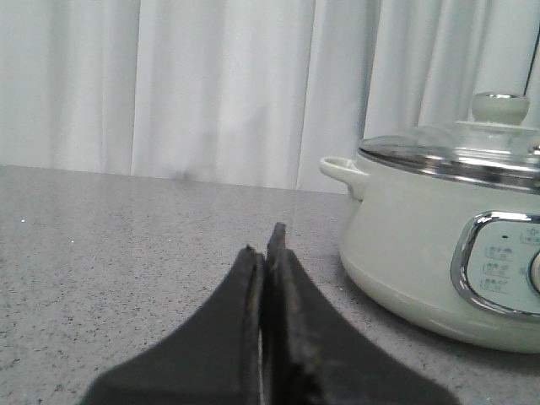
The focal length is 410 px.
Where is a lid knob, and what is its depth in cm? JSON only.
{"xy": [492, 107], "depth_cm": 36.8}
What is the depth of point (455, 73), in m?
0.75
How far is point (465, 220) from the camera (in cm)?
29.6
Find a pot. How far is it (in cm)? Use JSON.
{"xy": [440, 244], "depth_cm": 30.6}
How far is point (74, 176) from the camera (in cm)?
75.7
